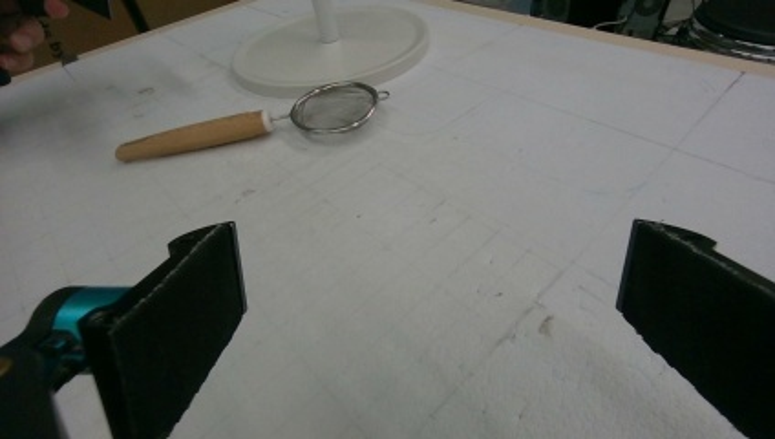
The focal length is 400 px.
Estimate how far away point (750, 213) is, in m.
0.204
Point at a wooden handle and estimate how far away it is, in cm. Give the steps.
Position in the image: (245, 125)
Edge pixels: (115, 155), (269, 120)
Size in the image = √((269 - 115)² + (155 - 120)²) = 158 px
Actual size ≈ 12.4 cm
Depth = focal length · actual size / size in the image = 400 · 12.4 / 158 = 31.4 cm
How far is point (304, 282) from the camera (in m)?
0.208
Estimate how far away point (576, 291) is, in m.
0.184
